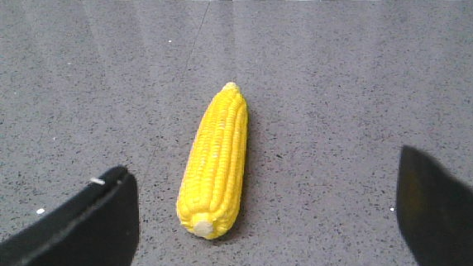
In the image, to point at the corn at [208, 201], up or down for the end effector?

down

The corn at [208, 201] — how far ahead of the fingertips along the approach axis (m)?

0.150m

Should the TCP slide left or right to align with the corn at [208, 201]?

left

